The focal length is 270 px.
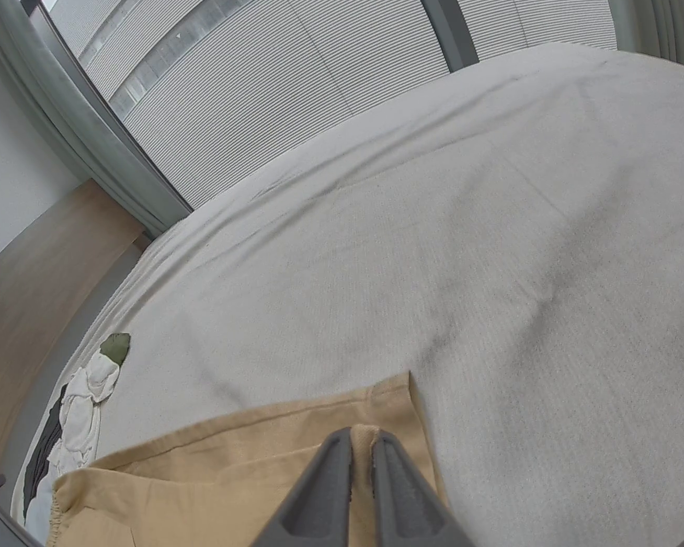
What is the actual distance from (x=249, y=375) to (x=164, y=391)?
0.151m

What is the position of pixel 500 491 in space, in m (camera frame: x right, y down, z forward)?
(0.062, 0.086, 0.076)

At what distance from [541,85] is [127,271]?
1635mm

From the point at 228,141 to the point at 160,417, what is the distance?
1.138 meters

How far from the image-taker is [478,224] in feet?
0.637

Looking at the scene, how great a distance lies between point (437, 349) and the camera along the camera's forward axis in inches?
5.55

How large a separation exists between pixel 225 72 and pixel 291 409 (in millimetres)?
1240

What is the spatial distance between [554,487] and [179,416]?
292 mm

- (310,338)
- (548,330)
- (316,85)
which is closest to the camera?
(548,330)

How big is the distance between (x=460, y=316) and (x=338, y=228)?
0.606 ft

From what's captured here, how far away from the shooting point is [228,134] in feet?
3.448

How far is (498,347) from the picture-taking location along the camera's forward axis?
122 mm

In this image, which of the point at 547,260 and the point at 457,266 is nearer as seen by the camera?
the point at 547,260

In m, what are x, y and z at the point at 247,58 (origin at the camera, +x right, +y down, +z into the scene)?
(-0.373, -0.831, 0.867)

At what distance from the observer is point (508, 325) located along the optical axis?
0.419 feet

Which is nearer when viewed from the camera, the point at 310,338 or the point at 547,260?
the point at 547,260

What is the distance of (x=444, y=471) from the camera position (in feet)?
0.308

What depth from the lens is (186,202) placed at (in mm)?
1238

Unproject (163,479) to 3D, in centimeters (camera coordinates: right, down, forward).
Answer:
(-13.3, 14.7, 14.4)

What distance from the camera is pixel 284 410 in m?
0.136

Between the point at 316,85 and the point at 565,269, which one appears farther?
the point at 316,85

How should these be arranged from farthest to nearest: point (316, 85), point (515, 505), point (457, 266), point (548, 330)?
point (316, 85) → point (457, 266) → point (548, 330) → point (515, 505)

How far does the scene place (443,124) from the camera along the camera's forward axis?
0.385 metres
